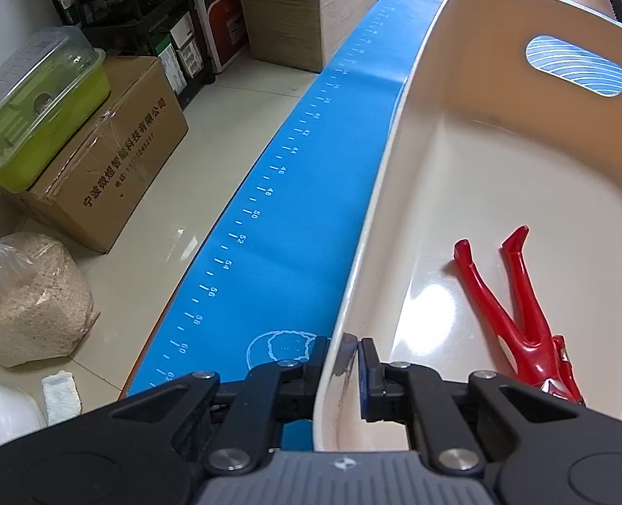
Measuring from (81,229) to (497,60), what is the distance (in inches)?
28.83

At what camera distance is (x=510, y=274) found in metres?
0.209

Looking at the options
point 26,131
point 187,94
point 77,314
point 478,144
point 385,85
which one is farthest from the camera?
point 187,94

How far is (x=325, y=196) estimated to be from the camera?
0.797 ft

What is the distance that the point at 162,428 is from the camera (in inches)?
2.48

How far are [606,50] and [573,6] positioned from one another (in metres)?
0.040

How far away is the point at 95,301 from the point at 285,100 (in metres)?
0.639

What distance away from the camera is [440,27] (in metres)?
0.167

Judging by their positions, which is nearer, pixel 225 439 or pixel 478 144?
pixel 225 439

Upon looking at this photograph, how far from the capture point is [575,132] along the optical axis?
0.233 m

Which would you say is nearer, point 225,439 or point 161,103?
point 225,439

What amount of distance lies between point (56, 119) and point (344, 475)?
744 millimetres

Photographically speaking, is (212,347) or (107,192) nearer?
(212,347)

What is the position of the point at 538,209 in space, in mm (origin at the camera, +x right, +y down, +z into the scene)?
(152, -29, 228)

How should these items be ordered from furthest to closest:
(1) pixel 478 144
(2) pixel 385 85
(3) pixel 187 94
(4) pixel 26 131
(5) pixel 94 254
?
(3) pixel 187 94 > (5) pixel 94 254 > (4) pixel 26 131 > (2) pixel 385 85 > (1) pixel 478 144

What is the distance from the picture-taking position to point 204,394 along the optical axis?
0.078 metres

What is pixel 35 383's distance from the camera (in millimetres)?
632

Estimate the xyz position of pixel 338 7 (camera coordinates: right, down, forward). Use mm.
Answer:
(55, -608, 823)

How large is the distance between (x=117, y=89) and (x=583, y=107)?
2.556ft

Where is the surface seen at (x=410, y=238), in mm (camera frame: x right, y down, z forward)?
(58, -9, 223)

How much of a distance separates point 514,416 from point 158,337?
19.6 cm

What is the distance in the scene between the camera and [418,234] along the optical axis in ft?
0.741

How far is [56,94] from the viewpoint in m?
0.557
